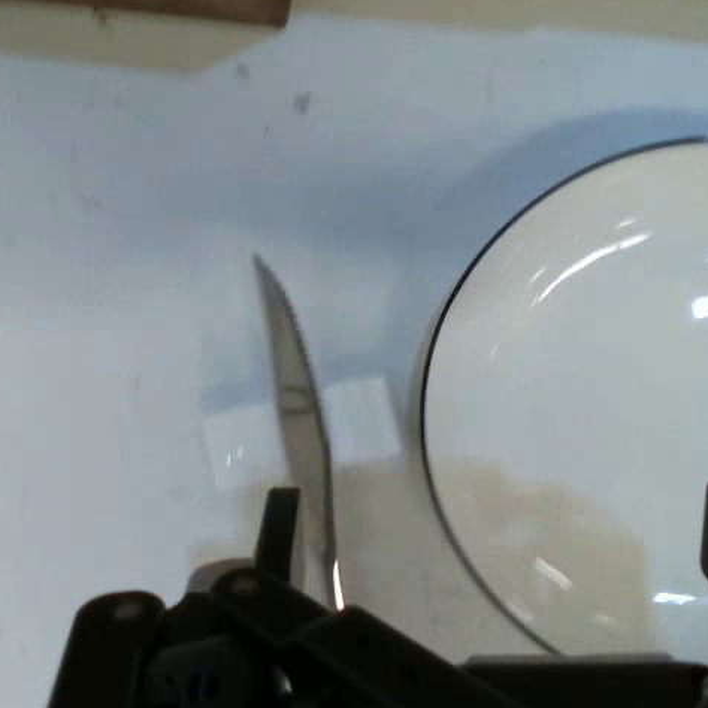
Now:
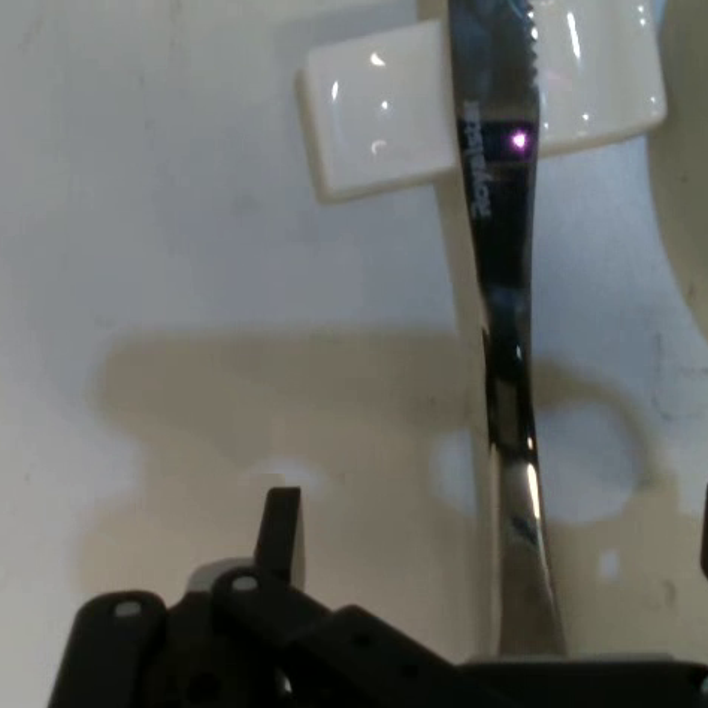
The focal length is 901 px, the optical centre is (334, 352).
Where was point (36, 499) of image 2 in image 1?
[52, 682]
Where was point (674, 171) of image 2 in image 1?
[422, 474]
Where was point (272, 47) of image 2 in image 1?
[189, 404]
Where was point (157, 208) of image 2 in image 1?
[124, 498]
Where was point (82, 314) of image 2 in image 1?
[81, 563]
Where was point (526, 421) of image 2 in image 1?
hidden
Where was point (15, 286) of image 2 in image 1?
[42, 546]
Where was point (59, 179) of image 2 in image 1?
[68, 482]
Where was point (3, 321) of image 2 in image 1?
[35, 569]
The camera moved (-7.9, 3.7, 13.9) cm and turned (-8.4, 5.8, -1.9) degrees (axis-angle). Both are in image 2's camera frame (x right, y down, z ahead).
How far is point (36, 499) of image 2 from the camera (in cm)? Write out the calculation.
Match in image 1: (52, 682)
Lens distortion: small
Without the rotation = (52, 682) rotated by (8.4, -5.8, 1.9) degrees = (-46, 537)
Shift in x = -46 − 36 = -82 px
Pixels from centre = -46 − 334 = -380 px
Depth = (focal length × move right − pixels from centre × move ahead) / shift = (901 × (-7.9) − (-380) × 13.9) / (-82) = (-7117.9 − (-5282)) / (-82) = -1835.9 / (-82) = 22.4 cm
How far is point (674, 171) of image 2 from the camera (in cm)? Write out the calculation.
Match in image 1: (422, 474)
Lens distortion: small
Without the rotation = (422, 474) rotated by (8.4, -5.8, 1.9) degrees = (328, 342)
Shift in x = 328 − 674 = -346 px
Pixels from centre = 328 − 334 = -6 px
Depth = (focal length × move right − pixels from centre × move ahead) / shift = (901 × (-7.9) − (-6) × 13.9) / (-346) = (-7117.9 − (-83.4)) / (-346) = -7034.5 / (-346) = 20.3 cm
